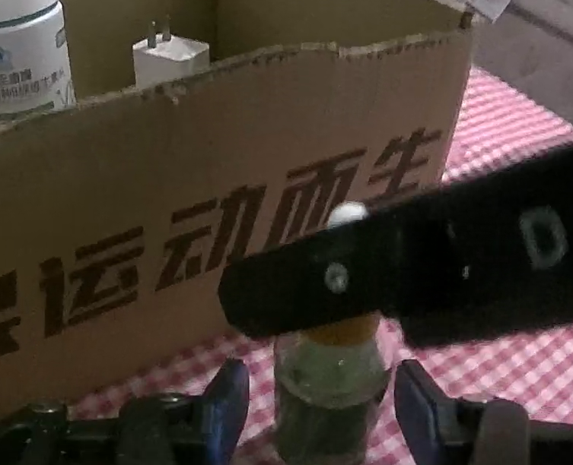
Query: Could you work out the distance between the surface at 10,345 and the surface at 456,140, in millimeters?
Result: 274
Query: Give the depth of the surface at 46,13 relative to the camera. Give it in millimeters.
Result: 246
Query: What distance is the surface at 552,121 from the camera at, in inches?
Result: 14.3
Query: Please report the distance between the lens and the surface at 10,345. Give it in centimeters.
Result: 15.6
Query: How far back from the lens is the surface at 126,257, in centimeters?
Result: 16.3
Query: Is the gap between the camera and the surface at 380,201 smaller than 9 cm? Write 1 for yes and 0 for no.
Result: 0
